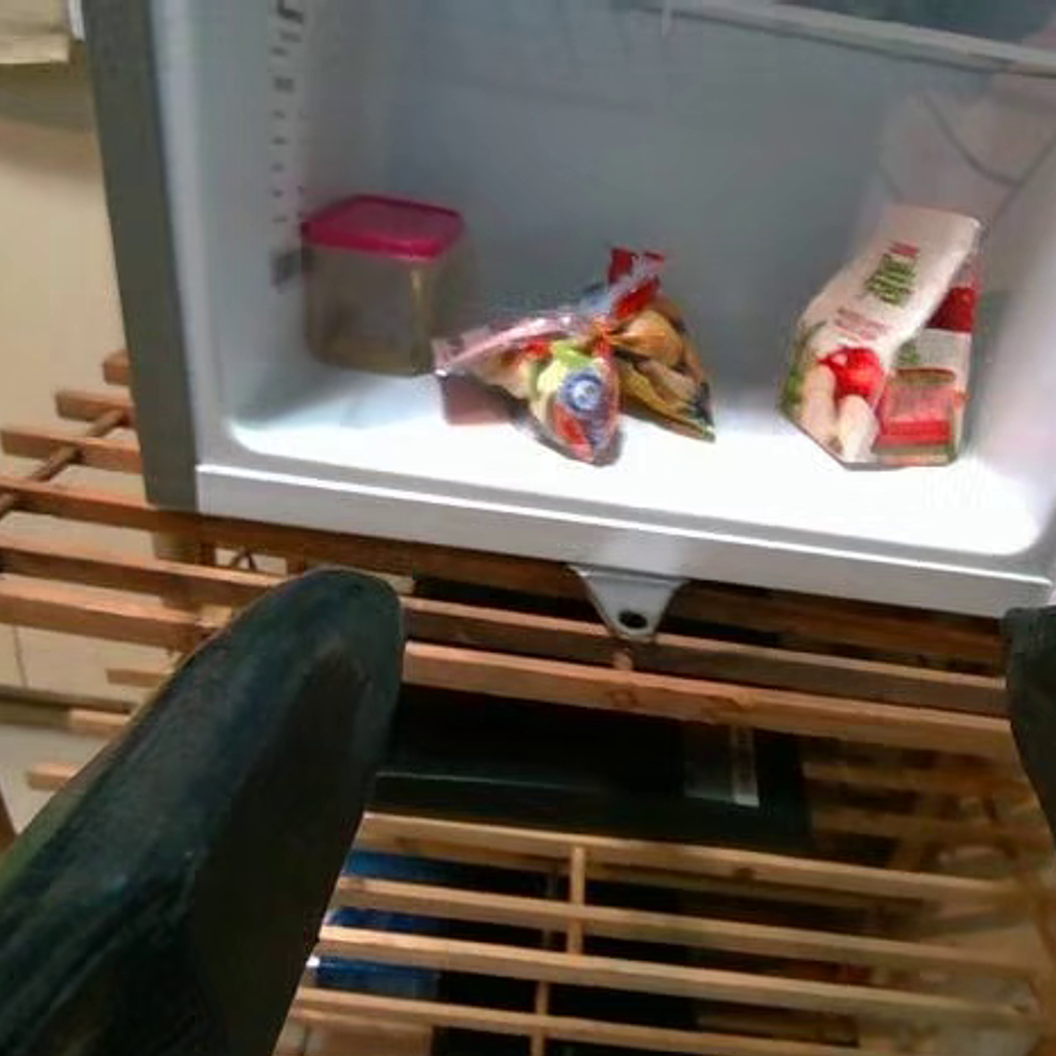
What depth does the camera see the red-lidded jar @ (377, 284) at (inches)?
17.3 in.
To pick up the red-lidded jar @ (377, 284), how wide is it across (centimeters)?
6.6 cm.
